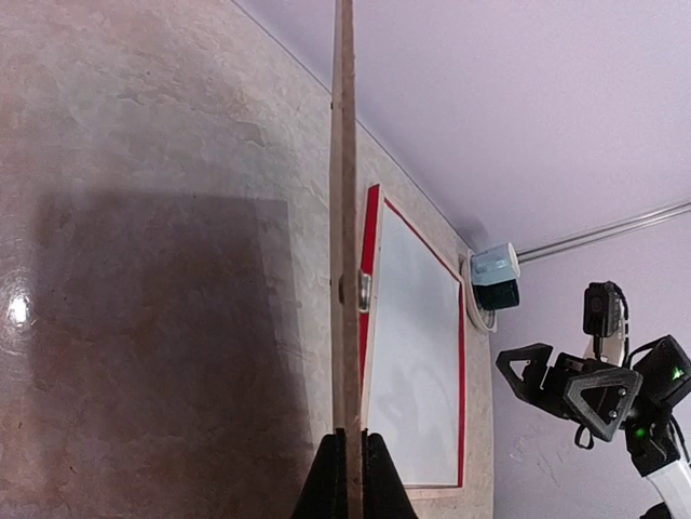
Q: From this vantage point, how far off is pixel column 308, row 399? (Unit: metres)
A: about 0.365 metres
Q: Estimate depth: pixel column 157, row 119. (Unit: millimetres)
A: about 296 millimetres
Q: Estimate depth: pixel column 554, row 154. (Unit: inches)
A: about 26.7 inches
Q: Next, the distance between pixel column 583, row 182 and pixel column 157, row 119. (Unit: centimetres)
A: about 83.0 centimetres
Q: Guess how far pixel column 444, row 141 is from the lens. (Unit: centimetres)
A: about 68.0 centimetres
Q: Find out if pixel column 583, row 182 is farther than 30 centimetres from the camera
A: yes
